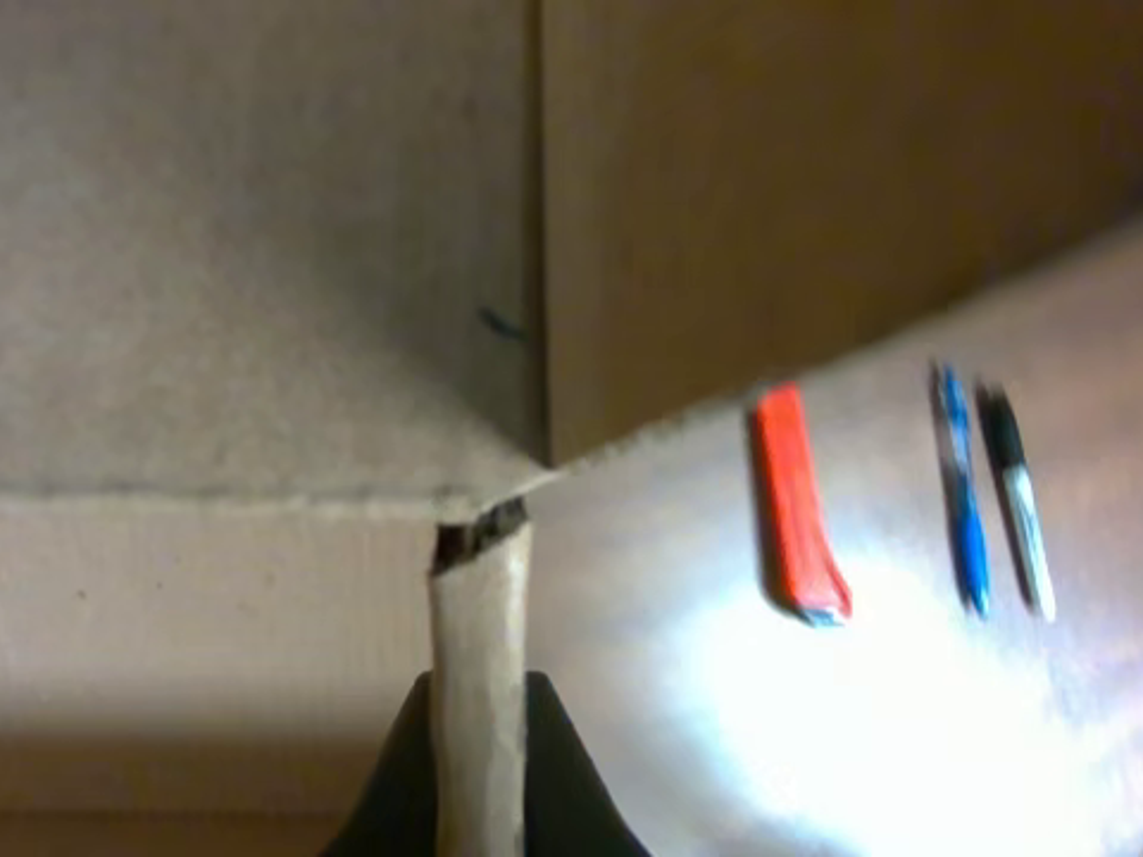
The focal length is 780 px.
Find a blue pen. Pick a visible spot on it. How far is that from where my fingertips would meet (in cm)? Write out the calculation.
Where the fingertips would meet: at (486, 704), depth: about 9.5 cm
Blue pen: at (970, 548), depth: about 44.2 cm
Ahead = object depth - fingertip depth = 44.2 - 9.5 = 34.7 cm
Right of the fingertips: about 27.5 cm
Down from the fingertips: about 3.4 cm
Total distance = sqrt(ahead^2 + right^2 + down^2) = sqrt(34.7^2 + 27.5^2 + 3.4^2) = 44.4 cm
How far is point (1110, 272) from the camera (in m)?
0.480
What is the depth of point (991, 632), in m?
0.449
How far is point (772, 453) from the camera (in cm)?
41.1
